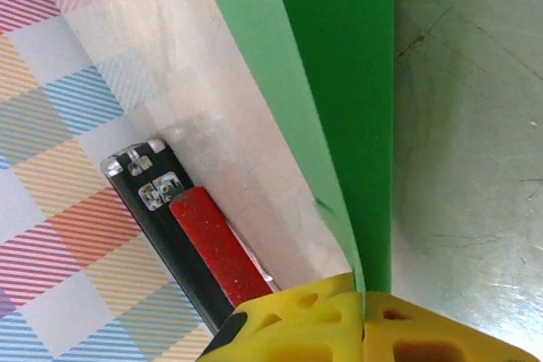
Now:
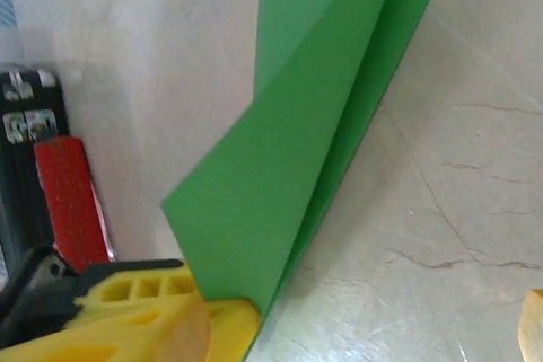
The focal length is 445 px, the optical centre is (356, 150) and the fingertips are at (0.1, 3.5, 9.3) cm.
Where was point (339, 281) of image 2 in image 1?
[479, 239]
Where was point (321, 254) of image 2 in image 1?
[446, 215]
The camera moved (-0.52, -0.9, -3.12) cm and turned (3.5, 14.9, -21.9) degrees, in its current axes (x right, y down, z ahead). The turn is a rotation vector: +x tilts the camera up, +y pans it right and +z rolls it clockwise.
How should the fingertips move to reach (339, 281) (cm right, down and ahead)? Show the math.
Match in image 1: (479, 239)
Lens distortion: small
Without the rotation = (479, 239) rotated by (-3.5, -14.9, 21.9) degrees = (318, 282)
Disparity in x = 318 - 339 = -21 px
Pixels from centre = 318 - 356 = -38 px
Depth = (focal length × move right - pixels from centre × move ahead) / disparity = (445 × (-0.52) - (-38) × (-3.12)) / (-21) = (-231.4 - 118.56) / (-21) = -349.96 / (-21) = 16.7 cm
Right of the camera = (x - centre x) × depth / focal length = (339 - 356) × 16.7 / 445 = -0.6 cm
Down from the camera = (y - centre y) × depth / focal length = (281 - 150) × 16.7 / 445 = 4.9 cm
From the fingertips = (right, down, depth) - fingertips = (-0.6, 4.9, 16.7) - (0.1, 3.5, 9.3) = (-0.7, 1.4, 7.4) cm
Would closing now pinch that exact spot? no
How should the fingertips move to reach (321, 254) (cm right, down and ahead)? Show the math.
Match in image 1: (446, 215)
Lens distortion: small
Without the rotation = (446, 215) rotated by (-3.5, -14.9, 21.9) degrees = (296, 249)
Disparity in x = 296 - 321 = -25 px
Pixels from centre = 296 - 356 = -60 px
Depth = (focal length × move right - pixels from centre × move ahead) / disparity = (445 × (-0.52) - (-60) × (-3.12)) / (-25) = (-231.4 - 187.2) / (-25) = -418.6 / (-25) = 16.7 cm
Right of the camera = (x - centre x) × depth / focal length = (321 - 356) × 16.7 / 445 = -1.3 cm
Down from the camera = (y - centre y) × depth / focal length = (254 - 150) × 16.7 / 445 = 3.9 cm
From the fingertips = (right, down, depth) - fingertips = (-1.3, 3.9, 16.7) - (0.1, 3.5, 9.3) = (-1.4, 0.4, 7.4) cm
Would closing now pinch that exact spot? no
